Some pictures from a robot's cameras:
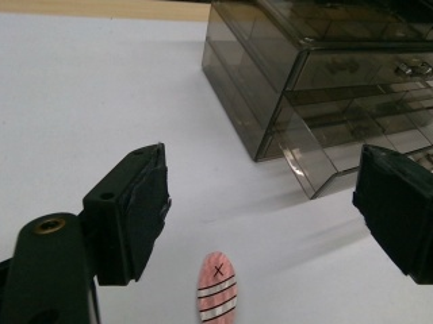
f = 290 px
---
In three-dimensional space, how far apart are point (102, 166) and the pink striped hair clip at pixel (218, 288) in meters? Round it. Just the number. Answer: 0.11
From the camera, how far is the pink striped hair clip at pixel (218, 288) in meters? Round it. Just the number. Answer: 0.17
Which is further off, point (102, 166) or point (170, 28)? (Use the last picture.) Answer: point (170, 28)
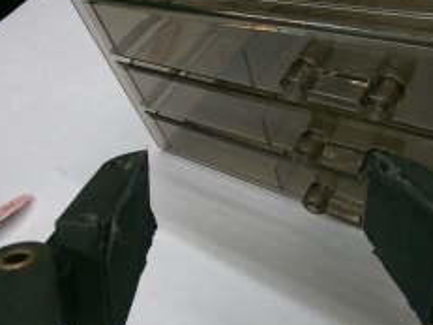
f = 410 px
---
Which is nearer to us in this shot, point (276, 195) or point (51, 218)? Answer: point (276, 195)
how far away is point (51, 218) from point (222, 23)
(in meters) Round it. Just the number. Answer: 0.16
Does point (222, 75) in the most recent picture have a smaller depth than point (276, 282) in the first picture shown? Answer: yep
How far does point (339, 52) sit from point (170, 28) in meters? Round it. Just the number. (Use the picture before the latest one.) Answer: 0.24
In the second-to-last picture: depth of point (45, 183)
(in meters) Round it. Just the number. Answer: 0.19
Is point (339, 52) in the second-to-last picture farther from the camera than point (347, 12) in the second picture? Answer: yep
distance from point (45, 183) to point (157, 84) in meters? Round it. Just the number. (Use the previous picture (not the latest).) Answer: 0.13
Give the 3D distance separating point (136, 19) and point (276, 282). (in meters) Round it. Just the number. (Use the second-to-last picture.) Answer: 0.32
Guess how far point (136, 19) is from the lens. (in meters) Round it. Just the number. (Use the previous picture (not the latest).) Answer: 0.35
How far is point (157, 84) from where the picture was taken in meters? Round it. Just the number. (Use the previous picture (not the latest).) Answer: 0.28
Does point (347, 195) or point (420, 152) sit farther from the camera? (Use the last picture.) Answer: point (347, 195)
